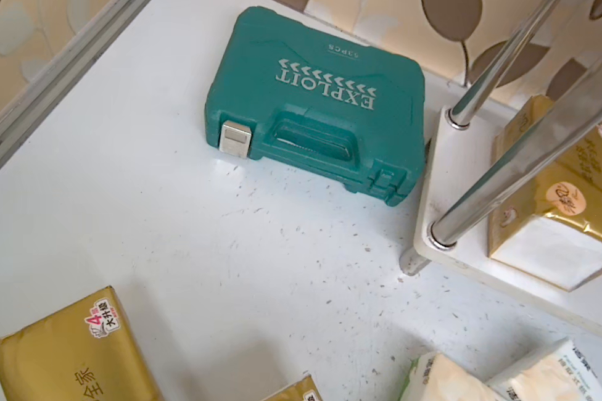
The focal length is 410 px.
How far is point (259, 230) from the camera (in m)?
0.432
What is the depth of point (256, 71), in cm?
46.1
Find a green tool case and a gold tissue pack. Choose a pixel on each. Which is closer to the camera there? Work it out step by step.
Green tool case: at (316, 101), depth ≈ 45.8 cm
Gold tissue pack: at (78, 384), depth ≈ 26.3 cm
Compare the depths: 26.3 < 45.8
Closer: gold tissue pack
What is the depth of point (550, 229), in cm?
34.2
